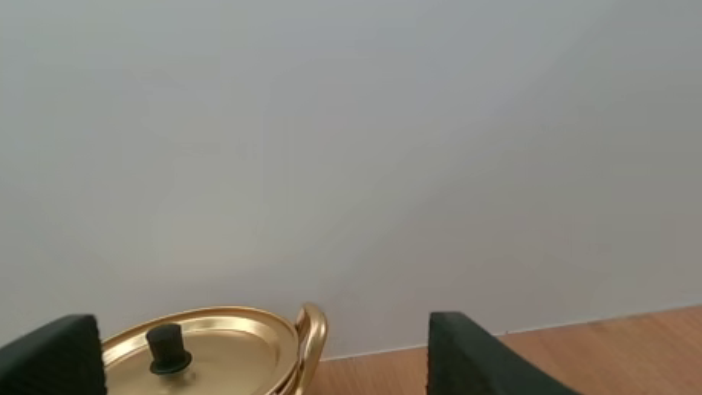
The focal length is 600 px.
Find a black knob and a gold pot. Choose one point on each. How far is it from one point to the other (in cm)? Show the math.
Black knob: at (170, 357), depth ≈ 38.2 cm
Gold pot: at (207, 381), depth ≈ 36.8 cm
Offset in the image plane ≈ 2.9 cm
Depth offset = 38.2 - 36.8 = 1.4 cm
Distance = sqrt(offset in the image plane^2 + depth offset^2) = sqrt(2.9^2 + 1.4^2) = 3.2 cm
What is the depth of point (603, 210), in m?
0.482
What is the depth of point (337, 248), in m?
0.491
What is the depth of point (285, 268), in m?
0.495
